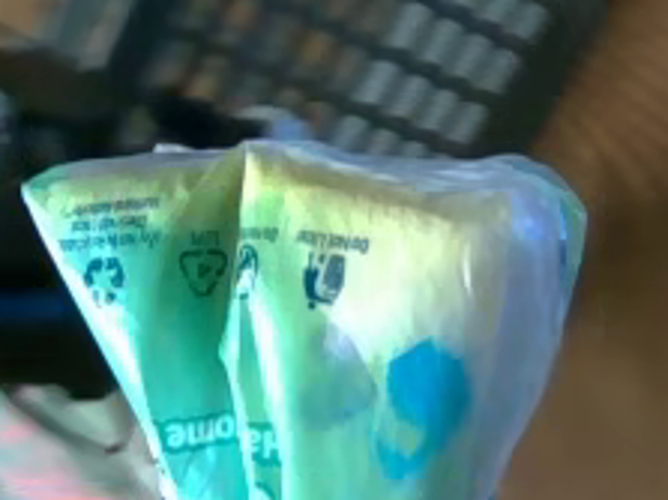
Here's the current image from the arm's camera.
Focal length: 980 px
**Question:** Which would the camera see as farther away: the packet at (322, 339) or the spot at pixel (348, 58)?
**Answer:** spot at pixel (348, 58)

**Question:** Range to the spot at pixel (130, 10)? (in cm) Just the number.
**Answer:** 47.6

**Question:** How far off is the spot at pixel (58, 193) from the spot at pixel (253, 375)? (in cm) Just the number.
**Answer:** 2.6

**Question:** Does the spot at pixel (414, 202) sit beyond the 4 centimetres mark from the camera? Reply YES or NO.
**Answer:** YES

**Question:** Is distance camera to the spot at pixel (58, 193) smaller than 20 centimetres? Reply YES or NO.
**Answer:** YES

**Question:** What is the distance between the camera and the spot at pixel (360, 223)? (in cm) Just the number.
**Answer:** 7.9

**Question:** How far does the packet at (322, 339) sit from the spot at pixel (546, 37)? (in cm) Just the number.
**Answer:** 53.2

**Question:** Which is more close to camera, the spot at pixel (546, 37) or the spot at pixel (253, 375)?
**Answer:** spot at pixel (253, 375)

